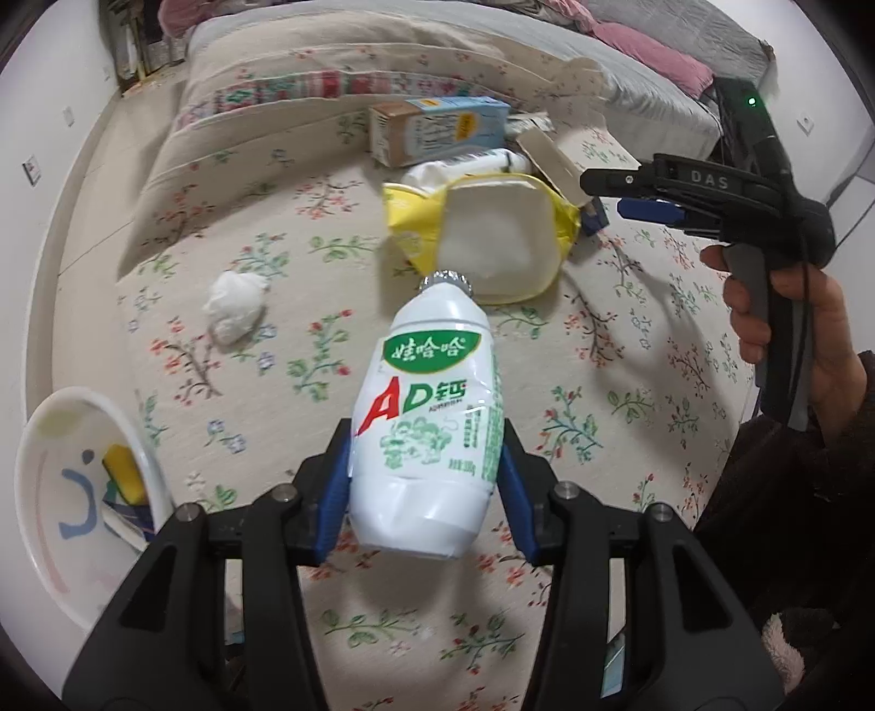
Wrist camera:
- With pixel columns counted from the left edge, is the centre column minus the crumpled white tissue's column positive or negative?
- positive
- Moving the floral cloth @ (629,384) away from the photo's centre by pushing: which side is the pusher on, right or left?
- left
